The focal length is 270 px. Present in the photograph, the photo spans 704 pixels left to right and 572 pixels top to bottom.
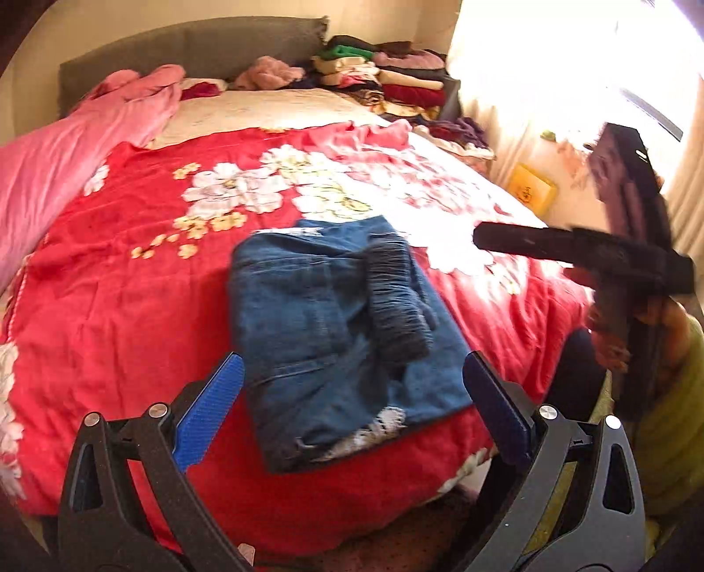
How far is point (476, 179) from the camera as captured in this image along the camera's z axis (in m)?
0.611

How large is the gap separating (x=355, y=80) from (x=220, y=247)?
1700 mm

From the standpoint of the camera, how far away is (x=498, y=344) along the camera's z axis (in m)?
0.249

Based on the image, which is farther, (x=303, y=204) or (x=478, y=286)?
(x=303, y=204)

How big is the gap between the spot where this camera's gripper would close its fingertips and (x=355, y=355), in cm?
4.4

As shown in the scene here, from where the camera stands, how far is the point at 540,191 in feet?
4.288

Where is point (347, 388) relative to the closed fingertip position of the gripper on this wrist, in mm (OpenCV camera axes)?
(-2, 32, 31)

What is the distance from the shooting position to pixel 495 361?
0.781ft

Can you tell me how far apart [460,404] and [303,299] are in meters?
0.153

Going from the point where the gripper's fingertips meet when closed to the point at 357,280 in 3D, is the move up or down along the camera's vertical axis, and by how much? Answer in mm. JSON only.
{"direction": "up", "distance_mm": 35}

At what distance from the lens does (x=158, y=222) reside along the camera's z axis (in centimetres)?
28.8

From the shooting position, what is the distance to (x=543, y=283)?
1.021 ft

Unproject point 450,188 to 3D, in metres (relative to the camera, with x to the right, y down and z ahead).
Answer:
(0.188, -0.176, 0.472)

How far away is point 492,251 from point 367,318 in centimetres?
9.7

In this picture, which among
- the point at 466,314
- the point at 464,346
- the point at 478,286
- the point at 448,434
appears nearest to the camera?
the point at 448,434

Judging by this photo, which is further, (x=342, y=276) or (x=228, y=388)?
(x=342, y=276)

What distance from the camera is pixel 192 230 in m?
0.286

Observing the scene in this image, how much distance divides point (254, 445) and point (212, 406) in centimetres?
10.9

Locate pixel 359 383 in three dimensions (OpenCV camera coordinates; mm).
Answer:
(5, 65, 166)

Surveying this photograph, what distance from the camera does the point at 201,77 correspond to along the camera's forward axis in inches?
48.37

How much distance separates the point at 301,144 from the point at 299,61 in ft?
5.560

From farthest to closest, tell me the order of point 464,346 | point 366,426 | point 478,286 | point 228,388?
point 478,286
point 464,346
point 366,426
point 228,388

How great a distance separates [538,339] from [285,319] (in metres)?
0.285

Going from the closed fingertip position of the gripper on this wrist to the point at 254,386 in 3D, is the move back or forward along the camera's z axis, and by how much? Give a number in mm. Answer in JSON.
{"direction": "forward", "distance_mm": 26}

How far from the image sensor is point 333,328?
0.597ft

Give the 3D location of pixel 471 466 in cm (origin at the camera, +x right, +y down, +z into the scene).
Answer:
(12.2, 18.9, 21.0)

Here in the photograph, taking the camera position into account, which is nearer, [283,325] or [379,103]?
[283,325]
